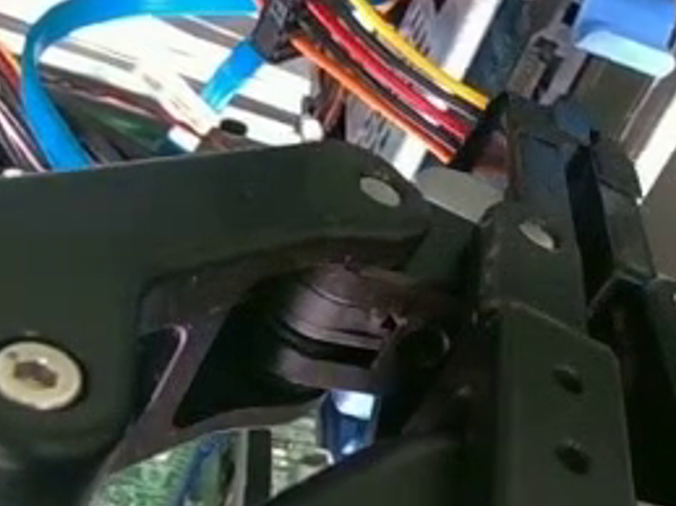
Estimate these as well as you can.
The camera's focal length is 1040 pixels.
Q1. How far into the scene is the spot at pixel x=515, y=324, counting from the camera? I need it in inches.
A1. 3.7 inches.

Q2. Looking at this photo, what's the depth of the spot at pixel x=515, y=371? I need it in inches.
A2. 3.5 inches.

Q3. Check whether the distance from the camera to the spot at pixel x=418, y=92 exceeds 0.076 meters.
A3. Yes.

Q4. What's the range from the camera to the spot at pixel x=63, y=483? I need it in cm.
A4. 7.1 centimeters.

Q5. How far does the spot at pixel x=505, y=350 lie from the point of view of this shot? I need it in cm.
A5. 9.1 centimeters.

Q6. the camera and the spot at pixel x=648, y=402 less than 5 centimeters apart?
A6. No.

